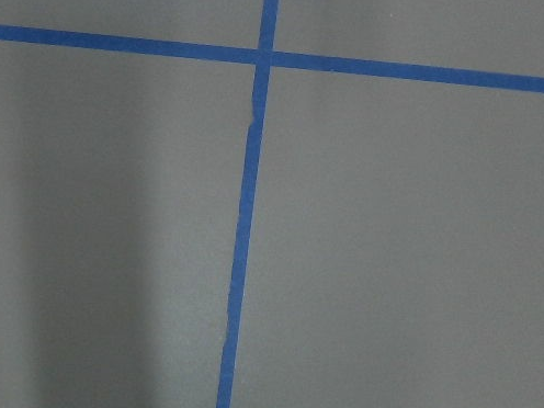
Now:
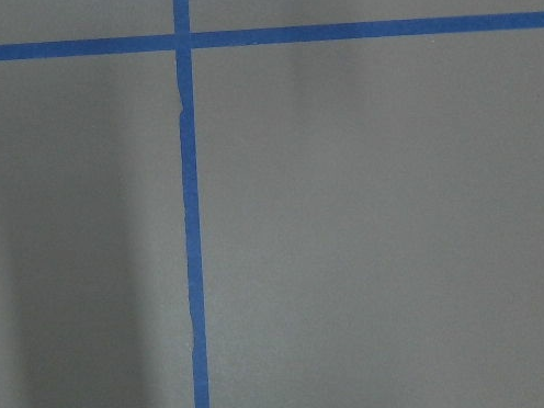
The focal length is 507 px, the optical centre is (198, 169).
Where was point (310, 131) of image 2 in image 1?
[369, 160]
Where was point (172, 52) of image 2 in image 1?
[252, 65]
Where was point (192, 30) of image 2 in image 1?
[275, 48]
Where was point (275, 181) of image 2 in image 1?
[328, 201]
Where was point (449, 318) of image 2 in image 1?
[464, 351]
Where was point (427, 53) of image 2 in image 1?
[490, 105]
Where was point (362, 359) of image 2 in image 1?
[378, 375]
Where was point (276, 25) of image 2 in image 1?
[355, 57]
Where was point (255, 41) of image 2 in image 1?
[332, 68]
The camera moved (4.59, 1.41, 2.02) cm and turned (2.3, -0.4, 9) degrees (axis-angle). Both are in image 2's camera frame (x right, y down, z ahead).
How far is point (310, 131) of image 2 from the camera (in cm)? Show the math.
In image 1: (369, 160)
Lens distortion: small
With the camera's turn undone = (369, 160) rotated by (-2.3, 0.4, -9) degrees = (371, 153)
Parallax in x = 371 − 310 = 61 px
Pixels from centre = 371 − 198 = 173 px
Depth = (focal length × move right − pixels from centre × move ahead) ÷ parallax = (507 × 4.59 − 173 × 2.02) ÷ 61 = (2327.13 − 349.46) ÷ 61 = 1977.67 ÷ 61 = 32.4 cm
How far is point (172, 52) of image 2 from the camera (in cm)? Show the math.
In image 1: (252, 65)
Lens distortion: small
With the camera's turn undone = (252, 65) rotated by (-2.3, 0.4, -9) degrees = (240, 79)
Parallax in x = 240 − 172 = 68 px
Pixels from centre = 240 − 198 = 42 px
Depth = (focal length × move right − pixels from centre × move ahead) ÷ parallax = (507 × 4.59 − 42 × 2.02) ÷ 68 = (2327.13 − 84.84) ÷ 68 = 2242.29 ÷ 68 = 33.0 cm
